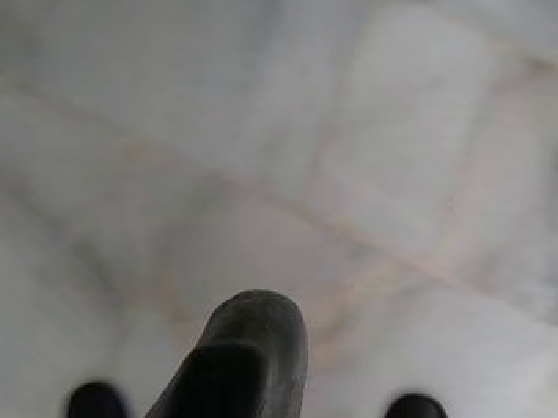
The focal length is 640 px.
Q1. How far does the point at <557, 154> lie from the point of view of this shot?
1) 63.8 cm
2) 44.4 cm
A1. 1

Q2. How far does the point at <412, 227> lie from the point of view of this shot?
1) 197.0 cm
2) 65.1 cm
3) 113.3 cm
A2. 2

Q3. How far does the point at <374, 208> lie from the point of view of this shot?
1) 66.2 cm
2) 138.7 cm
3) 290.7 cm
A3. 1

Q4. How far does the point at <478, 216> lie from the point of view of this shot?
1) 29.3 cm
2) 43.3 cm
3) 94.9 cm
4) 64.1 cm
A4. 4

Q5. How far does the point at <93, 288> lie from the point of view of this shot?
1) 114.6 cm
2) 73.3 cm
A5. 2

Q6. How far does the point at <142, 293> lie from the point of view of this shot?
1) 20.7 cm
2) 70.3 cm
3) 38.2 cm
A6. 2

